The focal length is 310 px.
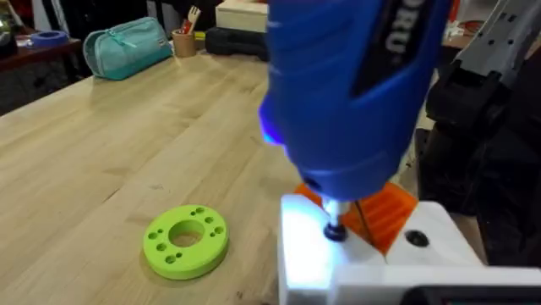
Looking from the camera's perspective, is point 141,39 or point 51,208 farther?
point 141,39

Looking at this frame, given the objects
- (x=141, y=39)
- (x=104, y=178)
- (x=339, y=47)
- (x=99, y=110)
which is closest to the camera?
(x=339, y=47)

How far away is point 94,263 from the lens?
1.044ft

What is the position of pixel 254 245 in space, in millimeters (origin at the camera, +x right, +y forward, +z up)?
(-15, 346, -100)

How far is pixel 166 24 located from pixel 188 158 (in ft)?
6.390

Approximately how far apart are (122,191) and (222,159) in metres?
0.144

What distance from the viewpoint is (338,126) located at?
7.5 centimetres

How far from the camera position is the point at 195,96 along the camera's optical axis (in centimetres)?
64.3

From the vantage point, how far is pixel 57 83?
2.733m

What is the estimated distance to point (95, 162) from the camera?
0.453 meters

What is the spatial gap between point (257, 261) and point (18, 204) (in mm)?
305

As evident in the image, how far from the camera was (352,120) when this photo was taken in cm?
7.3

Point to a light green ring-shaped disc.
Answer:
(187, 240)

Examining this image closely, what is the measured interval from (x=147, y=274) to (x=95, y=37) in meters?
0.565

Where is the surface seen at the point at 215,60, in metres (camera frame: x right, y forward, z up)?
(-0.142, 0.825, 0.254)

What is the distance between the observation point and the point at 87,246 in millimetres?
335

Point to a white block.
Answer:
(339, 263)

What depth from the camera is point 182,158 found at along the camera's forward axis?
18.50 inches
